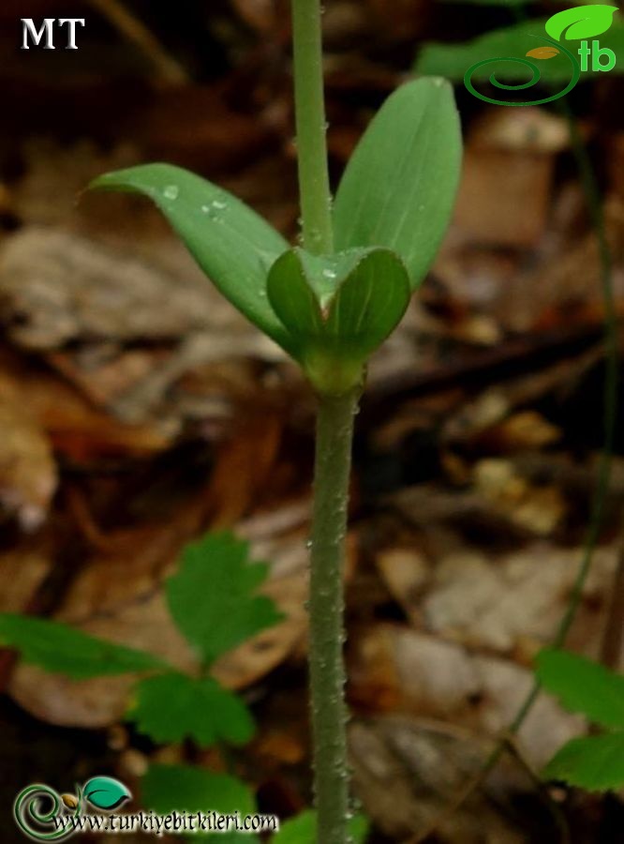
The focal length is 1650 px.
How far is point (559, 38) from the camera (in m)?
0.196
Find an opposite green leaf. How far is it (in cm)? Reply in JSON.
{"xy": [403, 176], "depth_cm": 16.2}
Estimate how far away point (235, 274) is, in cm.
15.4
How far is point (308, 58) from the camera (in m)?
0.146
